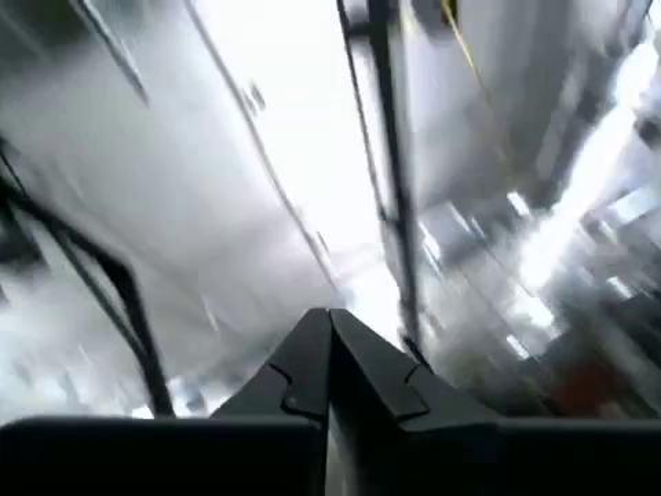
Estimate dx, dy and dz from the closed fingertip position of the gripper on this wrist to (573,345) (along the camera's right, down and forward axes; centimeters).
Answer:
(270.8, 107.2, 517.1)

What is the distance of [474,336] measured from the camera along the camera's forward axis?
5158 mm

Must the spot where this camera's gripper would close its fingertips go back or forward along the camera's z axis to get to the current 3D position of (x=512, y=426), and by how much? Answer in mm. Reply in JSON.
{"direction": "back", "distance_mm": 72}

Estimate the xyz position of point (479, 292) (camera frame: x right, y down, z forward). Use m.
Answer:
(1.585, 0.481, 4.973)

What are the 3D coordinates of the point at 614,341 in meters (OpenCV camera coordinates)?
(3.071, 1.012, 5.154)

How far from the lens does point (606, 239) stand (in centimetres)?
523.0

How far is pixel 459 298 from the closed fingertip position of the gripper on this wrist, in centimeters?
508.8

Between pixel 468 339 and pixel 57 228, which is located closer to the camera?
pixel 57 228

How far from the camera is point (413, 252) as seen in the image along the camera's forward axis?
10.840 ft

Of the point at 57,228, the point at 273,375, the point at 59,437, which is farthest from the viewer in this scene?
the point at 57,228

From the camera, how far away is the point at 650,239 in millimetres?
5041

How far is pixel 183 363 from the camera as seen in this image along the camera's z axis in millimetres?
3545

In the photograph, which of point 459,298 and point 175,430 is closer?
point 175,430

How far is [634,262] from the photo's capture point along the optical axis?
5131 mm

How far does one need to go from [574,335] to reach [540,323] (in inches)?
16.70

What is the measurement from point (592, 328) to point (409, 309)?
8.319 feet

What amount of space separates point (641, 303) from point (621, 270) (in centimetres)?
38.3

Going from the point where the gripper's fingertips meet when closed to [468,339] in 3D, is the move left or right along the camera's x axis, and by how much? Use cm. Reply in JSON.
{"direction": "right", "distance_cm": 152.7}

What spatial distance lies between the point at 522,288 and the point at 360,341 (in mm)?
5442

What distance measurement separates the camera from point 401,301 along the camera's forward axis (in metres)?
3.966

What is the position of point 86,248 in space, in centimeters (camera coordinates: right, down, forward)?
(-54.5, 0.2, 95.2)

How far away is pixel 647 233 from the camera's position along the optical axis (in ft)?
16.558

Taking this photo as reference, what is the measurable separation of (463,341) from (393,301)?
5.226 feet

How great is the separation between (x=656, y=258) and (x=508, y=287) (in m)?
1.518

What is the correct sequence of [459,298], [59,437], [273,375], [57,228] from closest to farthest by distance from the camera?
[59,437]
[273,375]
[57,228]
[459,298]

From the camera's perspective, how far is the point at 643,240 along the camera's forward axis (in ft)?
16.673

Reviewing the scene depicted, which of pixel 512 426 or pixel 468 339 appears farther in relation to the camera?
pixel 468 339
